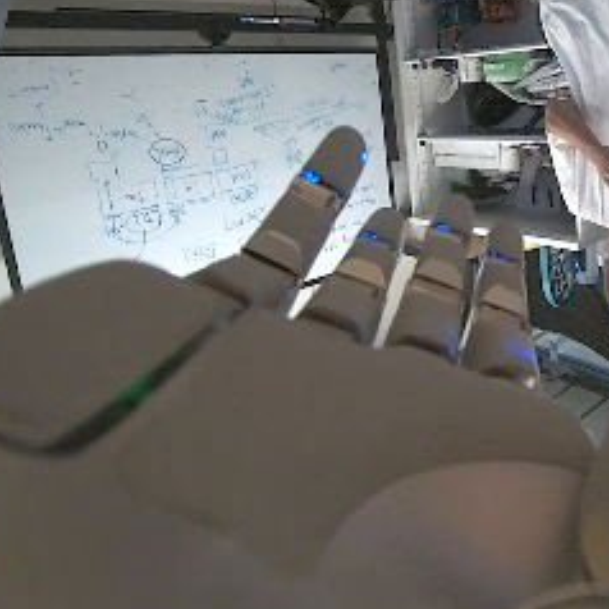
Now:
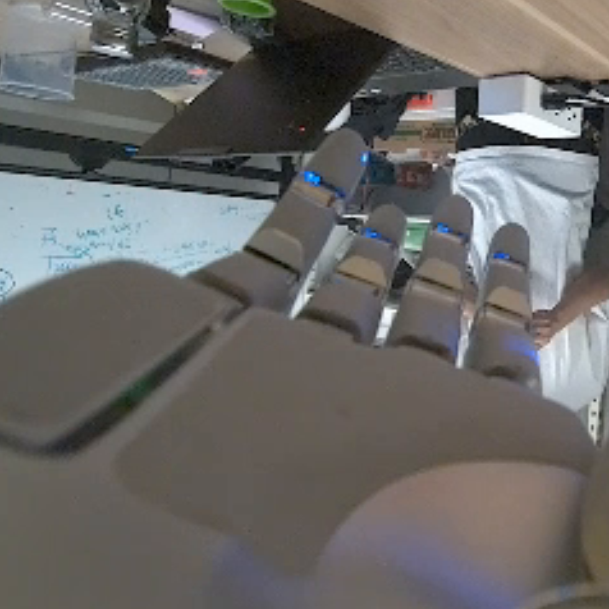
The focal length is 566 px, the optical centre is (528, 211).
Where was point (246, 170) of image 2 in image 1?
[344, 26]
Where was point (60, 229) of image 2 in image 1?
[207, 100]
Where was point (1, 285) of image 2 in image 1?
[176, 153]
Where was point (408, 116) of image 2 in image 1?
out of view
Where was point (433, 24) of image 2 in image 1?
out of view
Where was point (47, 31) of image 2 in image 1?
out of view
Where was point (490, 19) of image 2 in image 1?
out of view
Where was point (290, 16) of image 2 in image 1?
out of view
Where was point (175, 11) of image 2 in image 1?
out of view
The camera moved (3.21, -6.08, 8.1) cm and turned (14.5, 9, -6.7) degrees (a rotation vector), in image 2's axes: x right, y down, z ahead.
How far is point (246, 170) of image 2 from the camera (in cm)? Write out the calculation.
In image 1: (344, 26)
Lens distortion: small, but non-square pixels can throw off triangulation
Depth by eye: about 197.6 cm
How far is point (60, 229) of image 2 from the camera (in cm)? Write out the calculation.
In image 1: (207, 100)
Lens distortion: small, but non-square pixels can throw off triangulation
Depth by eye: about 154.2 cm
